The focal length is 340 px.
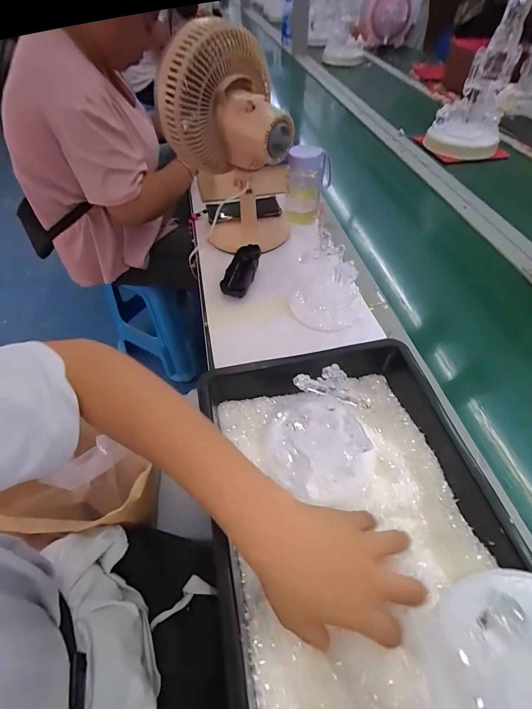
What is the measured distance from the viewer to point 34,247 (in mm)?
1025

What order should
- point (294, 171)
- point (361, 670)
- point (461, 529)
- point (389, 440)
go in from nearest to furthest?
point (361, 670)
point (461, 529)
point (389, 440)
point (294, 171)

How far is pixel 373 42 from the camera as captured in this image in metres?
1.740

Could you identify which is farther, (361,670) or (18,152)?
(18,152)

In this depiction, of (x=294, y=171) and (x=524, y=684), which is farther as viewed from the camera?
(x=294, y=171)

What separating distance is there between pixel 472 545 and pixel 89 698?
418 millimetres

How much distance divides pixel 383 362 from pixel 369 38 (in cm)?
207.2

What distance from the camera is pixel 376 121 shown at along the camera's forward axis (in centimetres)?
116.0

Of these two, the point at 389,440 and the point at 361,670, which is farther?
the point at 389,440

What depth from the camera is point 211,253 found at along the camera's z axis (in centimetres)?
73.0

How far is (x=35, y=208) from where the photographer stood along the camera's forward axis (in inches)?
34.90

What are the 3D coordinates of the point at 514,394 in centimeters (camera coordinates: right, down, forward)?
(60.1, 9.6, 81.8)

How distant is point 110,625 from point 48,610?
0.082 m

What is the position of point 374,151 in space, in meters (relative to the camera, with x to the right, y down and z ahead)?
(0.400, -0.747, 1.248)

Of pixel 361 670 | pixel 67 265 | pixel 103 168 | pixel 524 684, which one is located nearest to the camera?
pixel 524 684

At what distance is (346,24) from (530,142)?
114.2 centimetres

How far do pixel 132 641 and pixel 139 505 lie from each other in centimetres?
17.0

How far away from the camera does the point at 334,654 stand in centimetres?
29.9

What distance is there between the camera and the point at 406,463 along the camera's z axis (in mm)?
389

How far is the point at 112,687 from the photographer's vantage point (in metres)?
0.353

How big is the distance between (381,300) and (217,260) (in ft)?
1.088

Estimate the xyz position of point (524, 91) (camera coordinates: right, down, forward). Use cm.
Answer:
(92.4, -94.0, 121.1)

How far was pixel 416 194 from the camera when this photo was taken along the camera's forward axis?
123.3 cm
